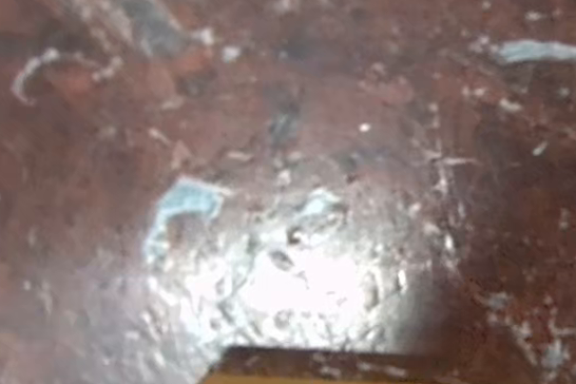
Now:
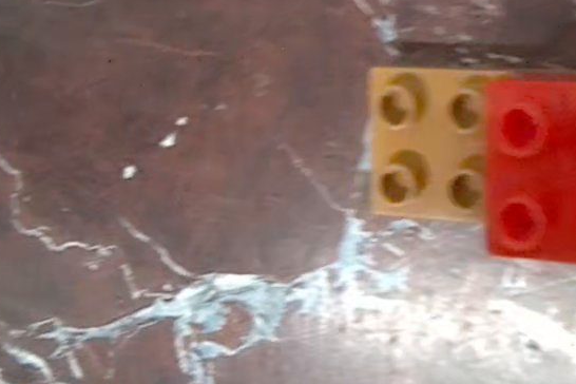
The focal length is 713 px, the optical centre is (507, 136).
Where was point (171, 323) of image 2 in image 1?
out of view
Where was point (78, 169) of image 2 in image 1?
out of view
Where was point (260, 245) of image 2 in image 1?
out of view
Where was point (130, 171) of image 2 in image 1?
out of view
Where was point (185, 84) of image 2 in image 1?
out of view
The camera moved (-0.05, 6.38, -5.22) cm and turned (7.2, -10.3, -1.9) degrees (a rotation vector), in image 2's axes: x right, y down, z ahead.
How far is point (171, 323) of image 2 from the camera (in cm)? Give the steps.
In image 1: out of view, so can't triangulate
Estimated depth ≈ 19.3 cm
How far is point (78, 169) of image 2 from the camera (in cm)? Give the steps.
In image 1: out of view, so can't triangulate
Estimated depth ≈ 19.3 cm
